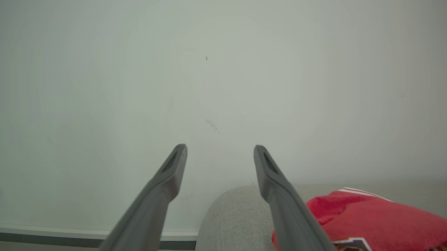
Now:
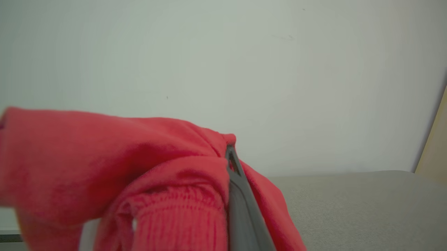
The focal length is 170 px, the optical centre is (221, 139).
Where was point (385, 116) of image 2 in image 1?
out of view
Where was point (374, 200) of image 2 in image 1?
out of view
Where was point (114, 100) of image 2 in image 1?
[127, 56]
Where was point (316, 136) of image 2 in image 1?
[405, 131]
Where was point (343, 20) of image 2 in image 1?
out of view
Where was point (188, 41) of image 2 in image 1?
out of view
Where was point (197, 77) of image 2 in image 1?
[248, 26]
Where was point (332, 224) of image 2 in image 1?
out of view
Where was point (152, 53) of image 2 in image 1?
out of view
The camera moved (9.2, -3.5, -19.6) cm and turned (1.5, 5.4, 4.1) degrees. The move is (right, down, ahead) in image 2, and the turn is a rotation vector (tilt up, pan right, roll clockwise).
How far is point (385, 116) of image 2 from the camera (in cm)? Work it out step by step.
Same point in image 1: out of view, so can't triangulate
Depth ≈ 74.9 cm
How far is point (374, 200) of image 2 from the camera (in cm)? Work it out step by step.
Same point in image 1: out of view, so can't triangulate
Depth ≈ 43.4 cm
